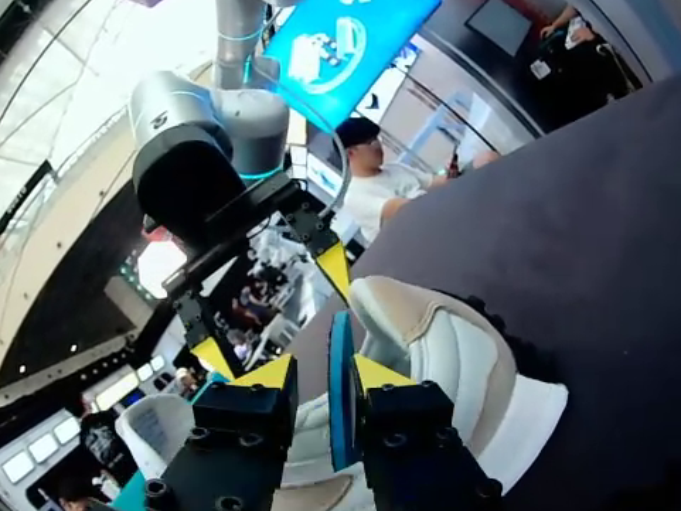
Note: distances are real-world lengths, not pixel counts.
Question: Calculate the distance from the point at (456,31) to the point at (424,344).
Answer: 1.86 m

Question: Camera-to-point at (230,2) range?
Answer: 0.30 m

Question: Is distance camera to the point at (569,330) smaller than 0.07 m? Yes or no?
Answer: No

Question: What's the spatial distance between the point at (176,43) and the point at (75,268)?
Answer: 4.62 m

Question: Looking at this photo, what's the depth of the point at (75,268)?
Answer: 4.12 m

Question: I'd like the distance from the camera to the point at (394,36).
Answer: 1.24 m

Question: Looking at this photo, what's the depth of the point at (176,43)?
Answer: 3.58 m

